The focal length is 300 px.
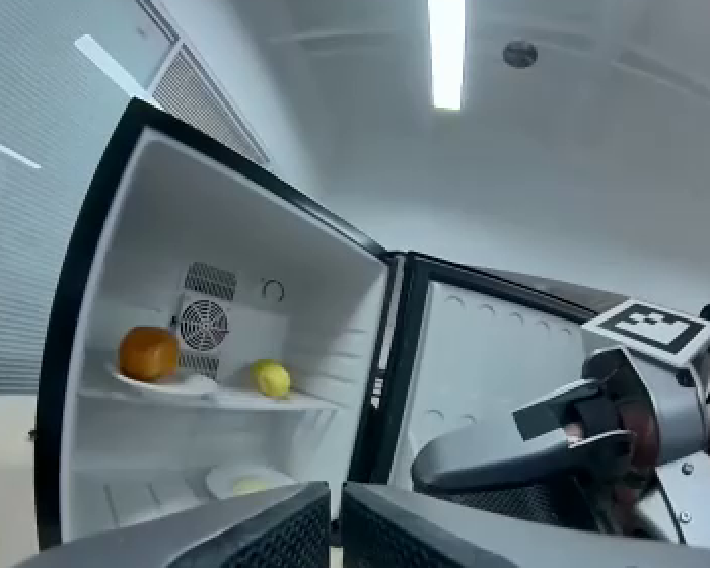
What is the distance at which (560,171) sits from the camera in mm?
2634

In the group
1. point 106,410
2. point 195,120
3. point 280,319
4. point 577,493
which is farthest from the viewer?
point 195,120

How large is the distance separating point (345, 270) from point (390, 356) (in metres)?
0.16

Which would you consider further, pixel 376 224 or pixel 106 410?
pixel 376 224

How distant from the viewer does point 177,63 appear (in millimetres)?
1270

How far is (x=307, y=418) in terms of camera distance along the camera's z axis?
1.559 ft

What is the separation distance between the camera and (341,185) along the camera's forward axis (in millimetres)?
3188

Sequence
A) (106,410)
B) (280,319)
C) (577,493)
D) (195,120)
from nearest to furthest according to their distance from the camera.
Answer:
(577,493) → (106,410) → (280,319) → (195,120)

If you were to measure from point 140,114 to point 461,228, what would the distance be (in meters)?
2.89

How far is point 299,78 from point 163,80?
1450 millimetres

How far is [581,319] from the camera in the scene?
494 mm

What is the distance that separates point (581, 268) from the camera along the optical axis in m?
2.53

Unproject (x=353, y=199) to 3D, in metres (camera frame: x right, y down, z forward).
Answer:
(-0.006, -0.867, 3.136)

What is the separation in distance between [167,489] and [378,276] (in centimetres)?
44.3

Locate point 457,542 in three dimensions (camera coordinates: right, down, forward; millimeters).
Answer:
(26, 61, 56)

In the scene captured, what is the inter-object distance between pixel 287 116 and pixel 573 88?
238.3 cm

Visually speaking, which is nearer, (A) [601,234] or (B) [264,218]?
(B) [264,218]

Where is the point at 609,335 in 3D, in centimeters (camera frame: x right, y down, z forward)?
(14.1, 2.4, 14.2)

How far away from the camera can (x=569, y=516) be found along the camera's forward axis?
4.71 inches

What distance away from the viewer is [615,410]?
118mm

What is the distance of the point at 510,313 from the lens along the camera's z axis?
475 millimetres

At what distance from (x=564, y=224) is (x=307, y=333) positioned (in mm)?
2966

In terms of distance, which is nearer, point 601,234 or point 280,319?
point 280,319
